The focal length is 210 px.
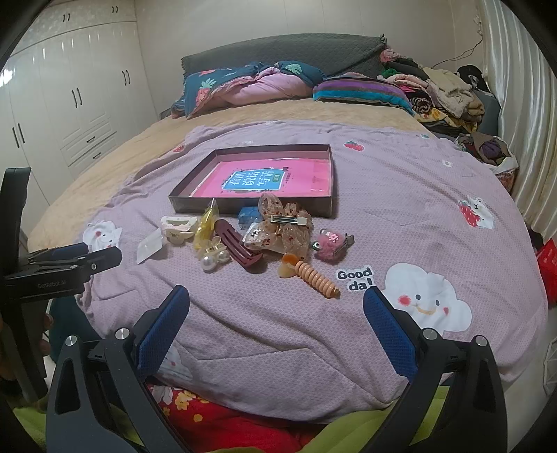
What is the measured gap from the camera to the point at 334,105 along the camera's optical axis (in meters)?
1.01

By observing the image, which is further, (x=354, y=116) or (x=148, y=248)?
(x=354, y=116)

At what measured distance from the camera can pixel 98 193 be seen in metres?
0.58

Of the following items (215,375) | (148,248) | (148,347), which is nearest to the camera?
(148,347)

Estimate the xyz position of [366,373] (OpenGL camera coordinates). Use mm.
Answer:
(95, -153, -173)

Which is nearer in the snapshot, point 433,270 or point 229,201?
point 433,270

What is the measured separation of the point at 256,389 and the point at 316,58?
227.8cm

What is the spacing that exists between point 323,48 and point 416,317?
2226 millimetres

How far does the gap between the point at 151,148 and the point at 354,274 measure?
1.05 meters

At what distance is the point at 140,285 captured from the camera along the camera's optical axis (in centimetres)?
26.5

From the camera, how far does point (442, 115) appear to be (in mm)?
1099

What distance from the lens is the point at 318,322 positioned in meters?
0.21

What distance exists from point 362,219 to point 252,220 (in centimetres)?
17.0

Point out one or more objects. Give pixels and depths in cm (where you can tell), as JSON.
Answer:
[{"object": "red floral blanket", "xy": [215, 418]}, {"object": "pearl clip", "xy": [212, 256], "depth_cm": 28.0}, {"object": "clear packet", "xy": [149, 245]}, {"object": "pink fluffy clip", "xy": [330, 242], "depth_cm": 26.2}, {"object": "curtain", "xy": [522, 105]}, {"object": "orange spiral clip", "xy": [313, 273], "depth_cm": 24.7}]

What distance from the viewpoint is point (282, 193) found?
0.40 metres

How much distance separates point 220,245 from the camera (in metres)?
0.29

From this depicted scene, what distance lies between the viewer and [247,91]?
3.902 ft

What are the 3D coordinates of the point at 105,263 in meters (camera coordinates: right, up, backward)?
(-0.150, -0.030, -0.141)
